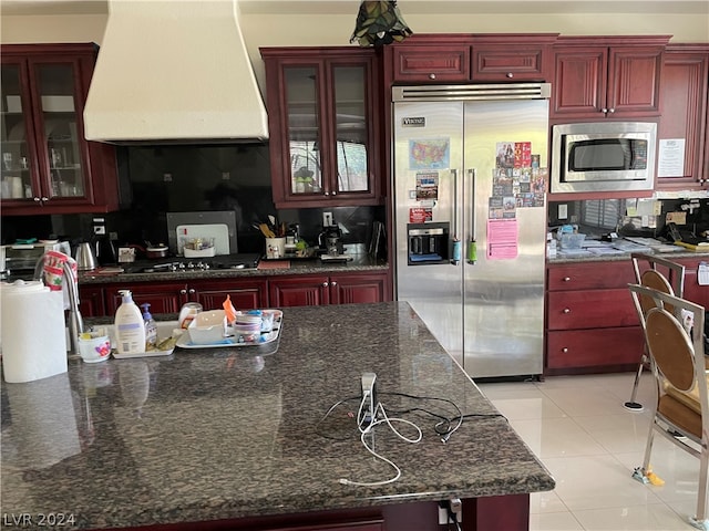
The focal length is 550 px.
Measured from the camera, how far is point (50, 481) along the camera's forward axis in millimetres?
1126

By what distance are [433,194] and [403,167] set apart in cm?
26

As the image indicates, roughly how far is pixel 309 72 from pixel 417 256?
4.62 ft

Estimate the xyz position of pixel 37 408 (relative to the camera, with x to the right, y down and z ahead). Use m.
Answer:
(-0.85, 0.38, 1.48)

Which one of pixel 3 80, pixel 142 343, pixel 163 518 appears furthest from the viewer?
pixel 3 80

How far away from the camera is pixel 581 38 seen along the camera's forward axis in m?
3.66

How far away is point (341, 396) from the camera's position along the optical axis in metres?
1.50

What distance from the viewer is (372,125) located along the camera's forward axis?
3703 mm

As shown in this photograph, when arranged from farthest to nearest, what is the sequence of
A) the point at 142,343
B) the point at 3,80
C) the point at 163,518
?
the point at 3,80, the point at 142,343, the point at 163,518

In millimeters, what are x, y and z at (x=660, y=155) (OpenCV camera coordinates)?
(2203, -793, 3990)

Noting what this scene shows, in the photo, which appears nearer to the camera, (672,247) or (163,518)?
(163,518)

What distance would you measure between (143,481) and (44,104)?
328 cm

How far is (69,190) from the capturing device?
366 cm

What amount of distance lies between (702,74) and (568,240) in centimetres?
148

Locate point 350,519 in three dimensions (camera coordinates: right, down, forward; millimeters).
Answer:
(-8, 533, 1162)

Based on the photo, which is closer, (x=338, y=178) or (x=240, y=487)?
(x=240, y=487)

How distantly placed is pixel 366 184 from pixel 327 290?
30.9 inches

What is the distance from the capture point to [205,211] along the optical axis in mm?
4031

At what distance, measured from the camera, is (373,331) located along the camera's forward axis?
212 cm

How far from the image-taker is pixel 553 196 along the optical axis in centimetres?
380

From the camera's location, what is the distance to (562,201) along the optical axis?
4.18 m

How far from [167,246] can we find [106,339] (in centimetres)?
226
